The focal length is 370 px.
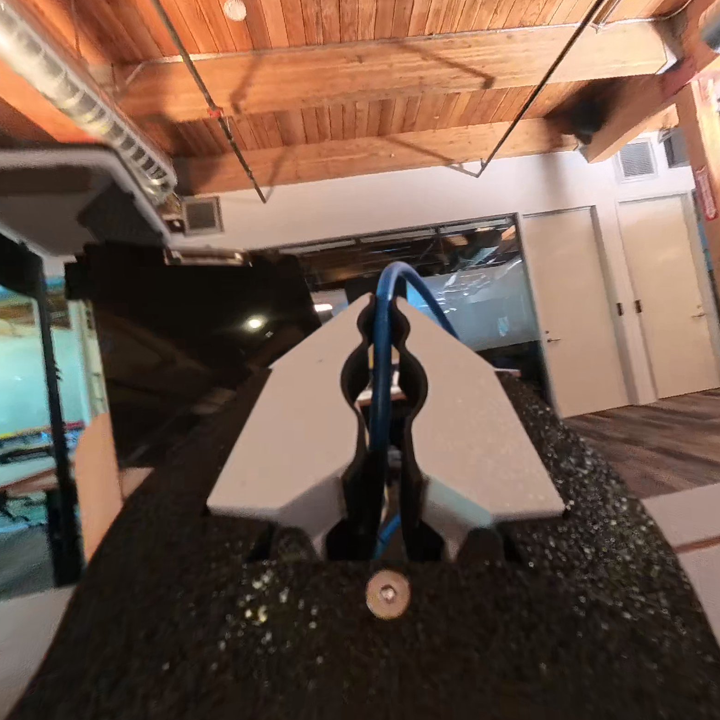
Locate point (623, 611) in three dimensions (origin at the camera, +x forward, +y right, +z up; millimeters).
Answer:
(51, 37, -34)

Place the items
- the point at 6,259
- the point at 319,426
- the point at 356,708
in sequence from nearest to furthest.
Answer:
the point at 356,708, the point at 319,426, the point at 6,259

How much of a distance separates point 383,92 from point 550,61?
4.519ft

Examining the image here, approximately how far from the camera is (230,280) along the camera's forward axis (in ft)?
1.84

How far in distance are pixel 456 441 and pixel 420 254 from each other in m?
4.29

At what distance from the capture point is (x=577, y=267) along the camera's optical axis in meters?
4.13

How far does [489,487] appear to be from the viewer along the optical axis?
67mm

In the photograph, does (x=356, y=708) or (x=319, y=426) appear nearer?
(x=356, y=708)

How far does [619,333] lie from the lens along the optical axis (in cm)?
410.6

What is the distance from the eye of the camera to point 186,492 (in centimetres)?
6.9

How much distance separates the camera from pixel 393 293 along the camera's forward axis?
131 millimetres

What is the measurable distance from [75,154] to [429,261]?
3.95m

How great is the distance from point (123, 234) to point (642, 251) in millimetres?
5288

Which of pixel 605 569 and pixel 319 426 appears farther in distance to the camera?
pixel 319 426

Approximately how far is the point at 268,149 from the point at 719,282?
442.8 centimetres

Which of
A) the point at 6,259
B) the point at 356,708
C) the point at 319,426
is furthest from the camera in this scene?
the point at 6,259

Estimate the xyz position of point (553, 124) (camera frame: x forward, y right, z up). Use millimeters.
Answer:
(3944, 2264, 2730)

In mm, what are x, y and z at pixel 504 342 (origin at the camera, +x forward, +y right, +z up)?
(4141, 1695, 218)

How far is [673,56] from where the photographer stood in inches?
107.29

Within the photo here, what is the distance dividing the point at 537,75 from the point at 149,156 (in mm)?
3021

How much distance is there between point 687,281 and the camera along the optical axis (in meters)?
4.13

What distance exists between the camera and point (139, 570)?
6.0cm
